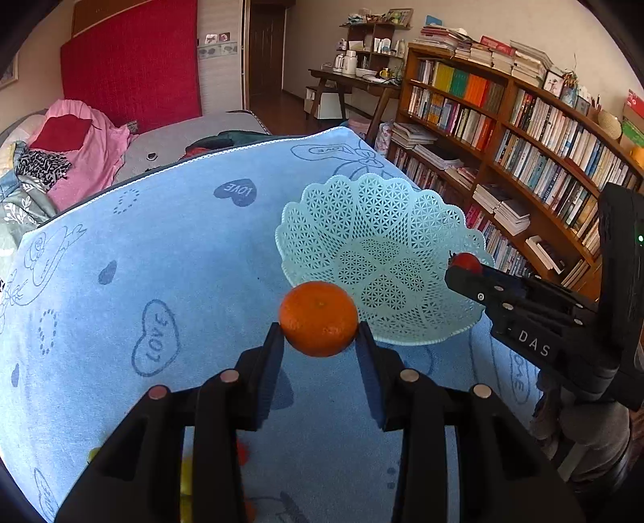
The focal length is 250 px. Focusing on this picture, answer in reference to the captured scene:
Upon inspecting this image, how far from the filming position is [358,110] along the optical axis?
7.242ft

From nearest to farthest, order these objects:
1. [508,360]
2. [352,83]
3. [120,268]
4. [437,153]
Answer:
[508,360] → [120,268] → [437,153] → [352,83]

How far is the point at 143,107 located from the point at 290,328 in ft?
10.259

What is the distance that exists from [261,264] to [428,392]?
8.69 inches

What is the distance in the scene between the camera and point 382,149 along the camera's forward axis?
177.4cm

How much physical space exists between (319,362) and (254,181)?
283 mm

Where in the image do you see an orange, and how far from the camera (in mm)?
(317, 318), 108 mm

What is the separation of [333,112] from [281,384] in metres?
2.971

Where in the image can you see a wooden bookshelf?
[523, 132]

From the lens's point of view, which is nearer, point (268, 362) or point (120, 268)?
point (268, 362)

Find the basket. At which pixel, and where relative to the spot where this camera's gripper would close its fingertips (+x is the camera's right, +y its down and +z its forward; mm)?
[322,225], offset (4, -81, 144)

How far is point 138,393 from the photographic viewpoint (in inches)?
6.16

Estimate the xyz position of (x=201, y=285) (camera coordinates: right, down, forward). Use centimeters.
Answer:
(-12.3, 2.0, 23.7)

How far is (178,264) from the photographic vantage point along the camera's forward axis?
0.250 meters

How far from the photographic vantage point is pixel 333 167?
15.26 inches

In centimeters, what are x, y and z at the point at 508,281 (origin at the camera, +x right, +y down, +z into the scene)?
(14.9, 1.2, 15.3)

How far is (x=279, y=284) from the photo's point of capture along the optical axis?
0.247 m

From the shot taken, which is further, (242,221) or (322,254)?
(242,221)

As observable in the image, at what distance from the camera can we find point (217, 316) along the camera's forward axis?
0.716 ft

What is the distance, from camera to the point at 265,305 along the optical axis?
0.758ft

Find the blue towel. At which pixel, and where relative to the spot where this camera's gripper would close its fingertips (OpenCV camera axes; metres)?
(193, 258), offset (-0.144, -0.044, 0.127)
